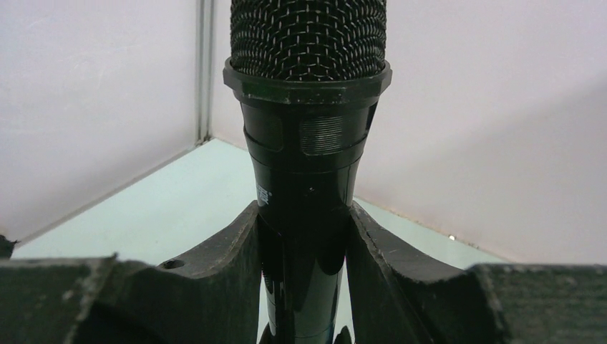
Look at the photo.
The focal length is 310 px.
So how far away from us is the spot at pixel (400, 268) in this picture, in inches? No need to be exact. about 3 inches
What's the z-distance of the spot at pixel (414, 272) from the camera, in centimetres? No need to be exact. about 7 centimetres
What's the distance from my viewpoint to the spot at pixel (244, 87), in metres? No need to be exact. about 0.09 metres
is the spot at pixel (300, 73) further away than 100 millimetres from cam no
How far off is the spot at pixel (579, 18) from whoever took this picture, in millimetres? about 452 millimetres
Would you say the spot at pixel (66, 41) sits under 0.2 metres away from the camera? no
